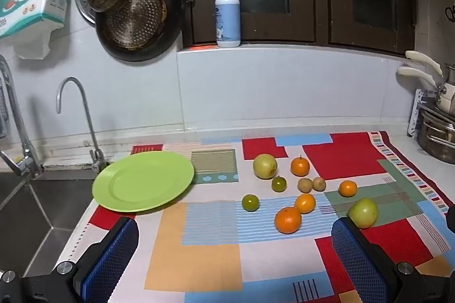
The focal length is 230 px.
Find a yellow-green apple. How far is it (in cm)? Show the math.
Pixel: (264, 165)
Edge pixels: (265, 153), (265, 179)
Apparent size = 179 - 153 = 26 px
True size ≈ 5.1 cm
Depth = focal length × true size / apparent size = 230 × 5.1 / 26 = 45.1 cm
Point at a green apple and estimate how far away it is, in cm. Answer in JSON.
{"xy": [364, 212], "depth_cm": 31.5}
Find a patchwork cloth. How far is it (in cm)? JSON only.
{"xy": [199, 255], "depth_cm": 30.6}
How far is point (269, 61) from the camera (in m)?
0.544
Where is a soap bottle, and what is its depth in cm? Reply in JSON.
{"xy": [227, 15], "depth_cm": 48.9}
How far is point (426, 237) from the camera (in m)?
0.280
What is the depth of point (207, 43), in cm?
57.8
